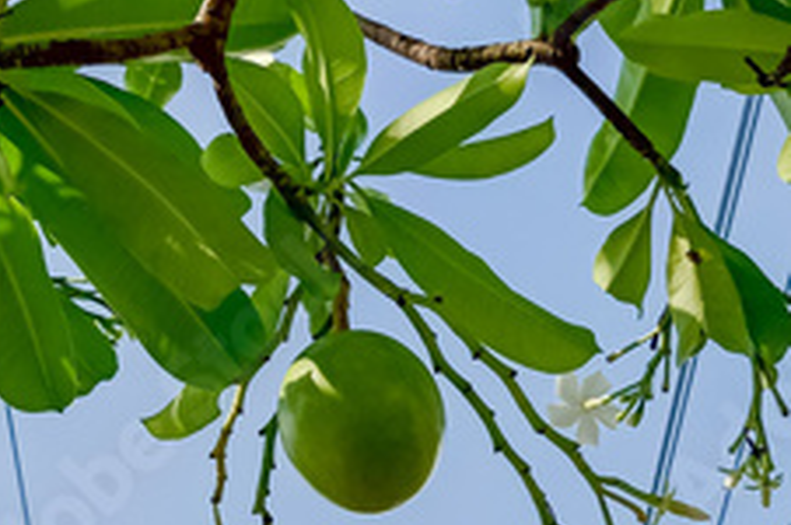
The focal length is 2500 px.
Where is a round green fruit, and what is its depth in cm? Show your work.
Pixel: (362, 421)
Edge pixels: (330, 334), (390, 505)
Span in pixels = √((390 − 330)² + (505 − 334)²) = 181 px
Real span ≈ 8.0 cm
Depth = focal length × real span ÷ span in pixels = 2500 × 8.0 ÷ 181 = 110.5 cm
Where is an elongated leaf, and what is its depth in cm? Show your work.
Pixel: (141, 187)
Edge pixels: (22, 82), (260, 278)
Span in pixels = √((260 − 22)² + (278 − 82)²) = 308 px
Real span ≈ 13.1 cm
Depth = focal length × real span ÷ span in pixels = 2500 × 13.1 ÷ 308 = 106.3 cm
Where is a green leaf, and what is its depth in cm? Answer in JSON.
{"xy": [131, 274], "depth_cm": 108.9}
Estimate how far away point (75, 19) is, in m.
1.02
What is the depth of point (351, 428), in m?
1.08
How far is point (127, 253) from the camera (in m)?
1.09
